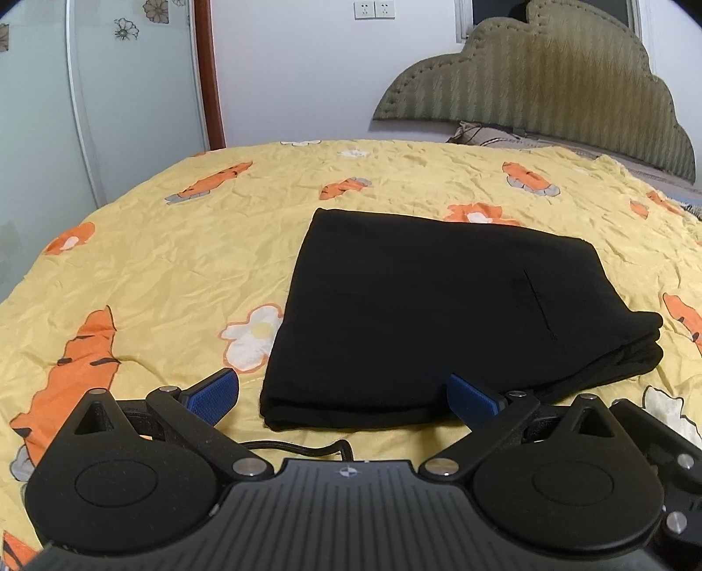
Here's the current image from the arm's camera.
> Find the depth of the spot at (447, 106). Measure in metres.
Around 1.273 m.
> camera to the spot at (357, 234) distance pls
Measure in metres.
Somewhere near 0.304 m.
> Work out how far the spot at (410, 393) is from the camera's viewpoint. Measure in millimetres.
170 mm from the camera.
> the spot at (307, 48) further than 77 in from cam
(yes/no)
No.
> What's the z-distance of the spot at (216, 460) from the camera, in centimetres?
Close to 6.1 cm.
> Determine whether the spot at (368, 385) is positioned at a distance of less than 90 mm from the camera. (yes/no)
No.
